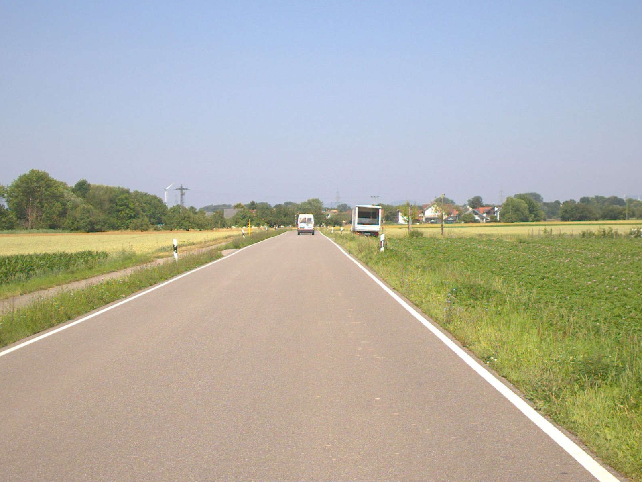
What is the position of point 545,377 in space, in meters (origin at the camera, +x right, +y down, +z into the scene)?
(1.92, 1.16, 11.78)

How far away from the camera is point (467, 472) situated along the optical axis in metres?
8.36

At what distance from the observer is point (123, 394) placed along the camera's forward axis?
12282 millimetres

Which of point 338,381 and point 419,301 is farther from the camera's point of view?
point 419,301

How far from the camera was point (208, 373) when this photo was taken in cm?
1372

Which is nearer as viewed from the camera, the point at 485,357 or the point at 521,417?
the point at 521,417

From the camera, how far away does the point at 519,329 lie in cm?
1720

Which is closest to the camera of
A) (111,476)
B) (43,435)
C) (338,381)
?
(111,476)

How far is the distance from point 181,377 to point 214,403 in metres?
2.06

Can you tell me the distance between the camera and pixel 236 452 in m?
9.03

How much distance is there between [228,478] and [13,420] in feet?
11.4

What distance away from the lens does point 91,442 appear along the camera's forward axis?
9.61 metres

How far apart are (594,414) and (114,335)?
10.1 metres

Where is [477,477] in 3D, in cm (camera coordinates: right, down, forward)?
(93, 139, 818)

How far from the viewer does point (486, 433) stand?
9872 mm

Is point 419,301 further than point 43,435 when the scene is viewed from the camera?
Yes

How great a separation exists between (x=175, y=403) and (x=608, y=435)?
3689mm

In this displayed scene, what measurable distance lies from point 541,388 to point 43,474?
493cm

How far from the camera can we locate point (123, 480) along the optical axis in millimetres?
8139

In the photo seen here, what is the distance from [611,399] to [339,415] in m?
2.11

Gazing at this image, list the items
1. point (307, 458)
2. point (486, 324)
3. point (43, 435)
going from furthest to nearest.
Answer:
point (486, 324) > point (43, 435) > point (307, 458)

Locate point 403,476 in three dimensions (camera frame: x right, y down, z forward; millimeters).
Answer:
(488, 1385, 8134)

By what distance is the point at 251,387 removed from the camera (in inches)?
489
